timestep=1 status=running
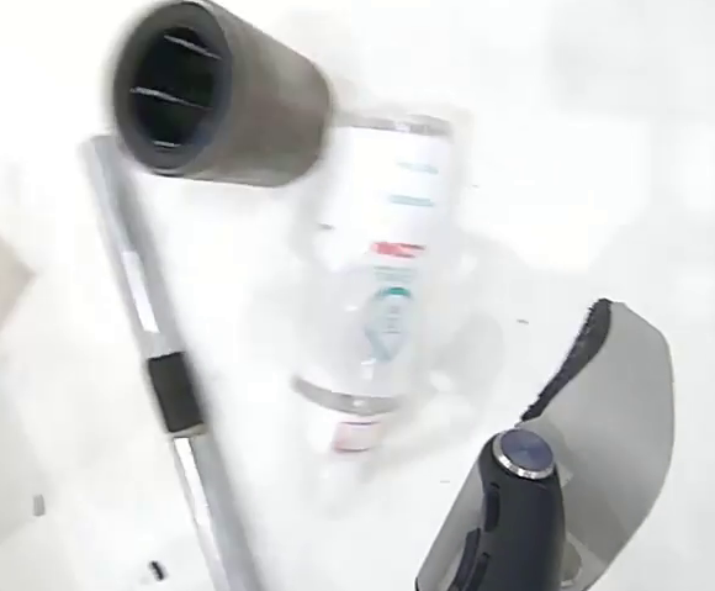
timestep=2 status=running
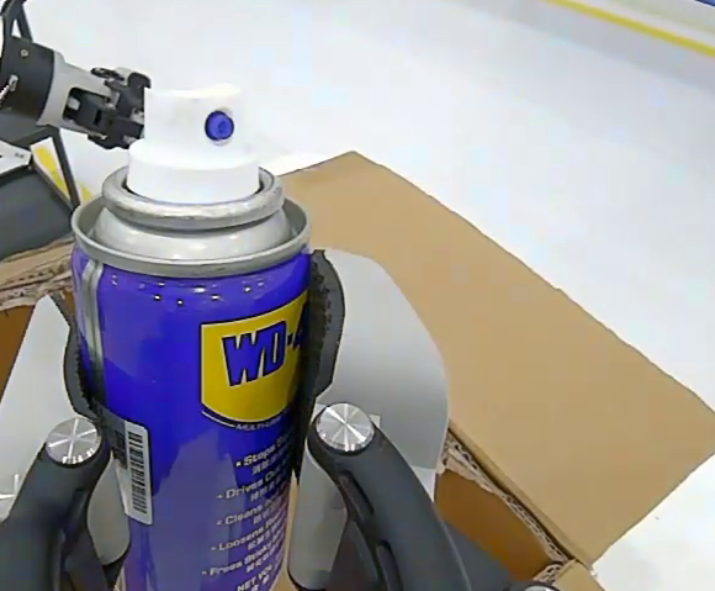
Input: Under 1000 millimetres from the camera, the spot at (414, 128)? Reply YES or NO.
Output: NO
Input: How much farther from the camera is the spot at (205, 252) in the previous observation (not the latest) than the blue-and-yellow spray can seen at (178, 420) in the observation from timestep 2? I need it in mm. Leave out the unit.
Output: 150
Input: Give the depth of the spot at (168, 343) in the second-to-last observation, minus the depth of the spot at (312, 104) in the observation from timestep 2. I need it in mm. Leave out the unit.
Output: -1886
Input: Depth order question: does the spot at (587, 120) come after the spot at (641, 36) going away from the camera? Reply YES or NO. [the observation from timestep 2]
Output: NO
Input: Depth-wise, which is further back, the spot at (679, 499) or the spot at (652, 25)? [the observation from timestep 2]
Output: spot at (652, 25)
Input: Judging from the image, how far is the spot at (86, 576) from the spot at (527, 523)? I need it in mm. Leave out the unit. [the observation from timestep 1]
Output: 300
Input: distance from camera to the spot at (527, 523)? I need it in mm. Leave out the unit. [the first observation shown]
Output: 75
